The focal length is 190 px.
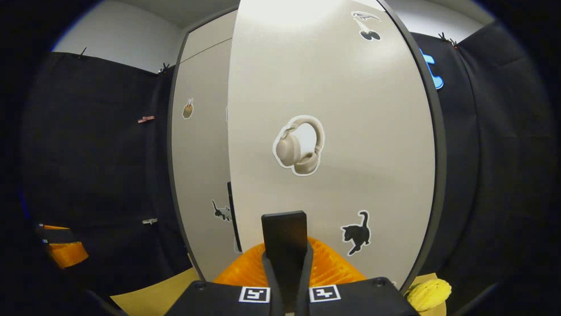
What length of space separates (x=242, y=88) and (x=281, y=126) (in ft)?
0.20

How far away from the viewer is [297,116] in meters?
0.17

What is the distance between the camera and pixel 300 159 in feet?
0.55

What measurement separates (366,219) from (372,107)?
129 mm

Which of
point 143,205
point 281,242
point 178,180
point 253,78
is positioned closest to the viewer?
point 281,242

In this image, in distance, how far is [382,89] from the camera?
6.05 inches

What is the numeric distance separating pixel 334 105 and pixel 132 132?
114.1 centimetres

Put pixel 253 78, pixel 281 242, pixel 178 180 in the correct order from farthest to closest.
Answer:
pixel 178 180 → pixel 253 78 → pixel 281 242

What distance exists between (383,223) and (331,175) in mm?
89

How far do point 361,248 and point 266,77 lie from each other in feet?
0.77

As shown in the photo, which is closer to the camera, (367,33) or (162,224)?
(367,33)

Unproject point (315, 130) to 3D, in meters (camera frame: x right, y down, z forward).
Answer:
(0.033, -0.029, 0.165)

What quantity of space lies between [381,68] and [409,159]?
114mm

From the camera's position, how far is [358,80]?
0.16m

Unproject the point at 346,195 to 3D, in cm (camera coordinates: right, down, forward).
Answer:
(6.4, 4.2, 16.6)

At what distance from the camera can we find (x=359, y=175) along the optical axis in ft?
0.53

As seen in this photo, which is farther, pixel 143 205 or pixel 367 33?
pixel 143 205

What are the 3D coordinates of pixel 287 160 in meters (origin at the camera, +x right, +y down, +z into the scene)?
(0.007, 0.002, 0.170)

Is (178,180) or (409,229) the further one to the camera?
(178,180)

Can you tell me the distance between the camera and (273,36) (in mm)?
168

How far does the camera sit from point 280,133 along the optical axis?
0.17 m

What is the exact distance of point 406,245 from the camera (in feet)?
0.53

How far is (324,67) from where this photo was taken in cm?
16.1
